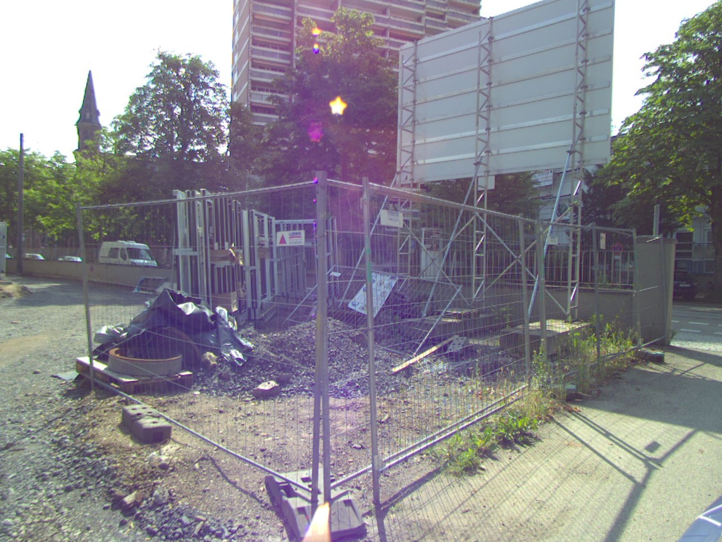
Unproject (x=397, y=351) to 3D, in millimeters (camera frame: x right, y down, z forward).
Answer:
(638, 1384, 9087)

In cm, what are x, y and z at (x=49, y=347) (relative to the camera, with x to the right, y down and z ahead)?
(-515, 122, 786)

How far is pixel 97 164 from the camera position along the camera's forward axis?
34.8m

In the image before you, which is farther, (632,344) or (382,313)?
(382,313)

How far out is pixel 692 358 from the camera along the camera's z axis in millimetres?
8600

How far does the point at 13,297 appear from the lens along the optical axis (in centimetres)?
1613

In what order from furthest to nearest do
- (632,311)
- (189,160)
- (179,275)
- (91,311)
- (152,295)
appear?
1. (189,160)
2. (91,311)
3. (632,311)
4. (179,275)
5. (152,295)

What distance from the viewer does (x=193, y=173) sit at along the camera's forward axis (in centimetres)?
2668

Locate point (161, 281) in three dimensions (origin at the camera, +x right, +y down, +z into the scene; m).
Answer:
(-3.15, 0.16, 7.67)

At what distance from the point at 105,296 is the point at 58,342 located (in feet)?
37.6

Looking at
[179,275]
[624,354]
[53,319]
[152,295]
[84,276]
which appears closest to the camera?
[152,295]

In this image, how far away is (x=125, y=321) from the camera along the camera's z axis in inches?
234

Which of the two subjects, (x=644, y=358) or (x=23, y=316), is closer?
(x=644, y=358)

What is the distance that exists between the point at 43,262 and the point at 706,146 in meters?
36.6

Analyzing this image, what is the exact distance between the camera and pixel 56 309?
13.3 meters

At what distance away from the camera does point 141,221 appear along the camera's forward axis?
378 centimetres

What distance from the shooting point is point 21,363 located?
656cm

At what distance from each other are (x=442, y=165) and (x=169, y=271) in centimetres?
742

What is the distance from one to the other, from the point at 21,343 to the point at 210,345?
4.65 metres

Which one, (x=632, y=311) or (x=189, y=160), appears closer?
(x=632, y=311)

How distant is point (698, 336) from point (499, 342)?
6801 mm

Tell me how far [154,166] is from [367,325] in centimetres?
2021

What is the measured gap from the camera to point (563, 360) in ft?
26.5
